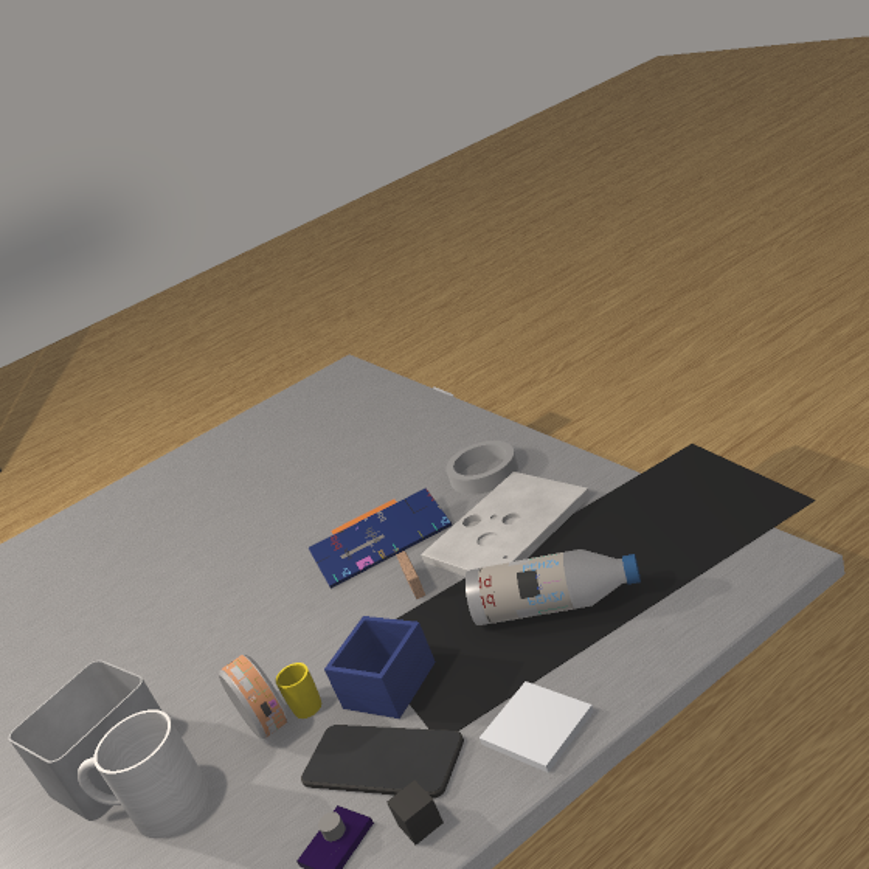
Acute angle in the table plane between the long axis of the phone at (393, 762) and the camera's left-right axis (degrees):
20
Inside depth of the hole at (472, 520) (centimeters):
1.0
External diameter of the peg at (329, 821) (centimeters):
2.0
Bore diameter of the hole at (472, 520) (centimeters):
2.6
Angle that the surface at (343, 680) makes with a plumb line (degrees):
1
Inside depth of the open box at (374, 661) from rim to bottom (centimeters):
5.2
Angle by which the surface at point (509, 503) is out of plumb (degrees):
90
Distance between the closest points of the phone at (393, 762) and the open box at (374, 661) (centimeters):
1.6
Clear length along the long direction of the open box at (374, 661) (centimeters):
7.0
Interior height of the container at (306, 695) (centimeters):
4.5
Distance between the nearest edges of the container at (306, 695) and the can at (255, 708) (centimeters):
0.6
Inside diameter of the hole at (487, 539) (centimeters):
2.7
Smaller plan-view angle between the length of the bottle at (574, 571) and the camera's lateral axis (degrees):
6
